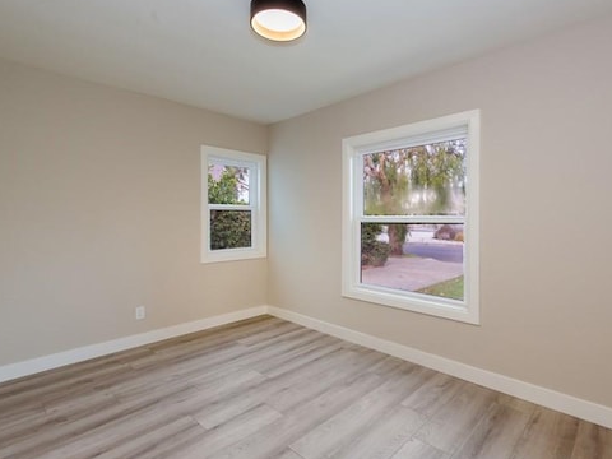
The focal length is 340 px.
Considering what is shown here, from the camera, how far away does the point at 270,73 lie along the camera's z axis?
2.89 meters

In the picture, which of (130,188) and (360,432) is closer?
(360,432)

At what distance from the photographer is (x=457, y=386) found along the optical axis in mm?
2581

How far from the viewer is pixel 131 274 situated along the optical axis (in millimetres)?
3440

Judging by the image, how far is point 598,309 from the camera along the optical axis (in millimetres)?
2060

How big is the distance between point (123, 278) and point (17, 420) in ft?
4.34

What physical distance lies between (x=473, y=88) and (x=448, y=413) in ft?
7.63

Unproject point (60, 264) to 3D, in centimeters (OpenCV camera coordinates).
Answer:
(-209, 29, 304)

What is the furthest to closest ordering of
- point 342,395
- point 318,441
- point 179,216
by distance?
point 179,216 → point 342,395 → point 318,441

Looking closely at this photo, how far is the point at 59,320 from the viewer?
3.05 metres

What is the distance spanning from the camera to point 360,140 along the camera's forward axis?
133 inches

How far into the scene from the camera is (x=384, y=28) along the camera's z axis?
2.19m

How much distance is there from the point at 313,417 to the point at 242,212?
2710 millimetres

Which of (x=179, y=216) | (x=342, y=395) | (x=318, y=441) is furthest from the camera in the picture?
(x=179, y=216)

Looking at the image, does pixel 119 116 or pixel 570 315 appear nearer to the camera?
pixel 570 315

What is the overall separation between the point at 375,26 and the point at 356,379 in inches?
101

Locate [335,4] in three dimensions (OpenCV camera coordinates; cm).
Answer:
(18, -132, 195)

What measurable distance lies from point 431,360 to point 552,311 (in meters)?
1.03

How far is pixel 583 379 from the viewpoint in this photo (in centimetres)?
213

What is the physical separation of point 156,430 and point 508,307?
96.7 inches

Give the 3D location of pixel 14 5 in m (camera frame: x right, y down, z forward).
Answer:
(-1.71, -1.32, 2.04)

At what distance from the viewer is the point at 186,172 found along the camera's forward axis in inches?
149
